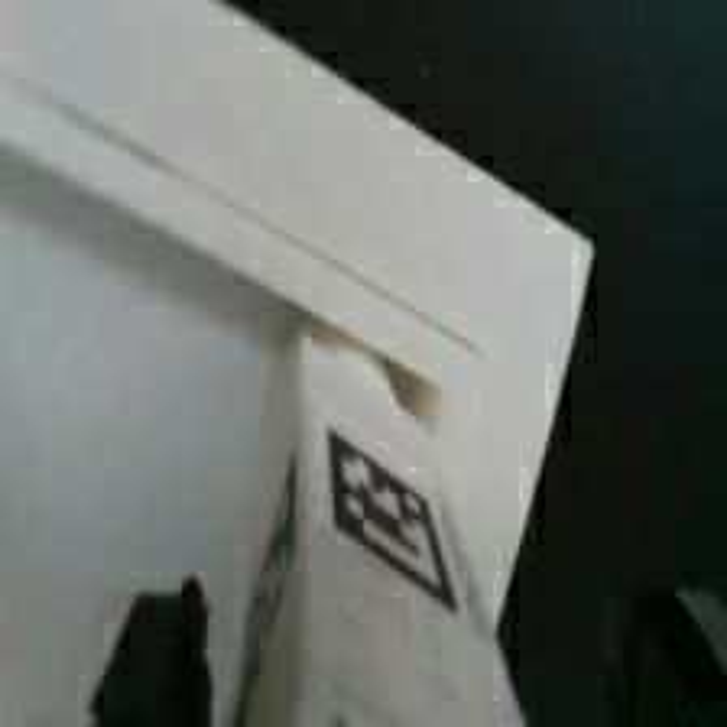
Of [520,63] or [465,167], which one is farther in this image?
[520,63]

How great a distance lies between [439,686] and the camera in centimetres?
6.2

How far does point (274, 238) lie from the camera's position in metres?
0.105

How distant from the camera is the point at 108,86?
0.096m

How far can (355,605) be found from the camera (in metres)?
0.063

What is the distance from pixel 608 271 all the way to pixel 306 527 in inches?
4.45

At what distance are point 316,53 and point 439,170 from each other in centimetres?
4.0

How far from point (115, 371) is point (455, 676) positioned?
10.2 cm

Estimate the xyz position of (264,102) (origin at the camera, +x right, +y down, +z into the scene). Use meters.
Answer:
(-0.020, -0.028, 0.100)

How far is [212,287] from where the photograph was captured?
0.429ft

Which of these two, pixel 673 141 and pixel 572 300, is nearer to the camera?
pixel 572 300

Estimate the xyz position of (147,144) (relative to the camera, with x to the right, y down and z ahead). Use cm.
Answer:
(-4.2, -2.3, 9.9)

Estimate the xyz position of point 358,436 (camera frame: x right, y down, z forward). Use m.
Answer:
(-0.002, 0.008, 0.095)

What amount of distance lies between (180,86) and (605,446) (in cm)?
13.0

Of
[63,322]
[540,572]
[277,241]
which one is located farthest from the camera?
[540,572]

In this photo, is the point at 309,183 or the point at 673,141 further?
the point at 673,141

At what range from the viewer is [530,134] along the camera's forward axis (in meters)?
0.137

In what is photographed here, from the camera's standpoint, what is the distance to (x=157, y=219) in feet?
0.332

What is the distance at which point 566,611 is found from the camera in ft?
0.540

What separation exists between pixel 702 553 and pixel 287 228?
15.0 cm

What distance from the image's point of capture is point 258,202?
10.3 cm

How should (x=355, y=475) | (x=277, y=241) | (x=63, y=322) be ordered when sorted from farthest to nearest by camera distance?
(x=63, y=322), (x=277, y=241), (x=355, y=475)
